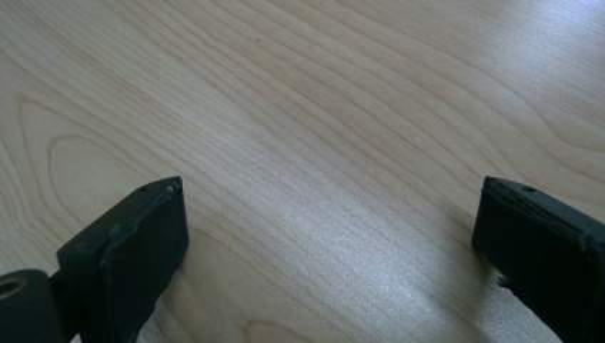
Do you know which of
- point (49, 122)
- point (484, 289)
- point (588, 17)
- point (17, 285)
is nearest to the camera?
point (17, 285)

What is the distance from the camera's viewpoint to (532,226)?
64 mm

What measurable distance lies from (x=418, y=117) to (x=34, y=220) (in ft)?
0.461

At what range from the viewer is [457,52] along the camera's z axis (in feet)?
0.448

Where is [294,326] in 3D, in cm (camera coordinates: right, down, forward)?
(-0.2, 4.4, 8.8)

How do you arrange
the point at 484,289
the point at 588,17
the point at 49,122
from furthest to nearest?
the point at 588,17
the point at 49,122
the point at 484,289

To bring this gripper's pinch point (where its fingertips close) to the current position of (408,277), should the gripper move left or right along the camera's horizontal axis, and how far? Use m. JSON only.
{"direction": "right", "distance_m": 0.023}

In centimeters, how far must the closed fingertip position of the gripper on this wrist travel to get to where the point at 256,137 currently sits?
3.3

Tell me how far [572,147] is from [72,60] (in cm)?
20.7

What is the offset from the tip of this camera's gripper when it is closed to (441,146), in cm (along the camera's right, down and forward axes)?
(4.3, -1.6, 0.2)

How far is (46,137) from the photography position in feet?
0.386

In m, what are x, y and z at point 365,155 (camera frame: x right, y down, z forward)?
(0.023, -0.006, 0.113)

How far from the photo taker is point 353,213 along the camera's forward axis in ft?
0.337

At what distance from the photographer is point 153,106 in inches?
4.88

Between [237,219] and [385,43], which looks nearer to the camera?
[237,219]

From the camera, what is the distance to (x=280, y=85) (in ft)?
0.422

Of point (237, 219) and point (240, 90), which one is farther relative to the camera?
point (240, 90)

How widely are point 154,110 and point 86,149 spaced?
2.8 cm

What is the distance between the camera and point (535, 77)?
0.129 meters

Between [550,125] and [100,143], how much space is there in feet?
0.562

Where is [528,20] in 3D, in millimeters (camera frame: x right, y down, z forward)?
(107, -71, 145)

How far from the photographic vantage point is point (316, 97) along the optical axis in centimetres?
12.5

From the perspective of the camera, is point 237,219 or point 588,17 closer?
point 237,219

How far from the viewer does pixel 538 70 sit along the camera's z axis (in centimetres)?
13.1

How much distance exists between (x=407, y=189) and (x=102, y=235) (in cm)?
8.9

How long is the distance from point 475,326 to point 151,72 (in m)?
0.150

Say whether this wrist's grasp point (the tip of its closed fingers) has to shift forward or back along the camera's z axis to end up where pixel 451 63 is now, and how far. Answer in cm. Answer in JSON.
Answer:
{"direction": "forward", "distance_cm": 2.1}
